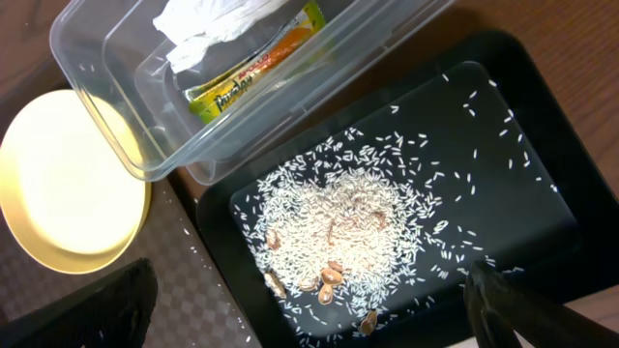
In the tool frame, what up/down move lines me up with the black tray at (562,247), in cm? down 7.7 centimetres
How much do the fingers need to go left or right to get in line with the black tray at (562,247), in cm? right 19.1 centimetres
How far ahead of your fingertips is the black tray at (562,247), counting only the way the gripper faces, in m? 0.118 metres
